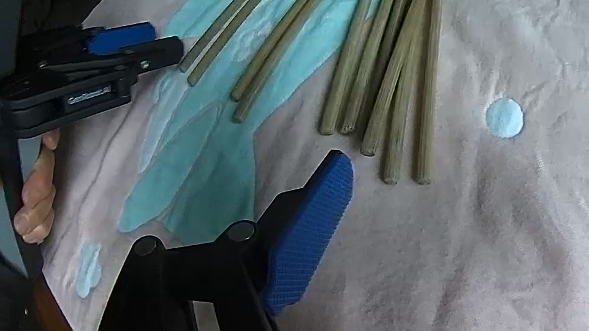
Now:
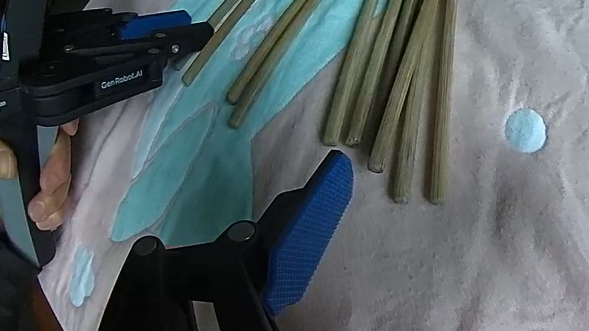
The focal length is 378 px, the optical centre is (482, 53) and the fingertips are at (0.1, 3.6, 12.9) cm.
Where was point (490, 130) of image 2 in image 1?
[471, 118]
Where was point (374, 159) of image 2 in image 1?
[366, 143]
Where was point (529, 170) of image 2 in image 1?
[508, 153]
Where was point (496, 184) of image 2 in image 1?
[477, 165]
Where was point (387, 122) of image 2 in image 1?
[378, 111]
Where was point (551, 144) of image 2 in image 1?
[528, 130]
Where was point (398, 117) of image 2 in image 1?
[387, 107]
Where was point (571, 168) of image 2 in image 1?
[546, 150]
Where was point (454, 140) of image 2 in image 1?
[439, 127]
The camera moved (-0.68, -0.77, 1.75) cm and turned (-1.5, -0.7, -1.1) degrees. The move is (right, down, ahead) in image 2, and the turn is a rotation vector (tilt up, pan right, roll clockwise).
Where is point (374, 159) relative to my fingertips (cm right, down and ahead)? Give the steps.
In image 1: (366, 143)
Lens distortion: small
With the camera's turn undone = (366, 143) rotated by (1.5, 0.7, 1.1) degrees = (370, 130)
Disparity in y = 130 - 159 = -29 px
Pixels from centre = 130 - 53 = 77 px
Depth = (focal length * move down - pixels from centre * move ahead) / disparity = (378 * (-0.77) - 77 * 1.75) / (-29) = (-291.06 - 134.75) / (-29) = -425.81 / (-29) = 14.7 cm
Right of the camera ≈ -4.4 cm
Down from the camera ≈ 4.3 cm
From the fingertips = (right, down, depth) - fingertips = (-4.4, 4.3, 14.7) - (0.1, 3.6, 12.9) = (-4.5, 0.7, 1.8) cm
Is that point where the fingertips would close? no
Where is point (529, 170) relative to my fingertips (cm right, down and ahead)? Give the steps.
In image 1: (508, 153)
Lens distortion: too large to triangulate
Depth ≈ 15.1 cm
Right of the camera ≈ 2.0 cm
Down from the camera ≈ 4.9 cm
From the fingertips = (right, down, depth) - fingertips = (2.0, 4.9, 15.1) - (0.1, 3.6, 12.9) = (1.9, 1.3, 2.2) cm
Is that point where the fingertips would close? no
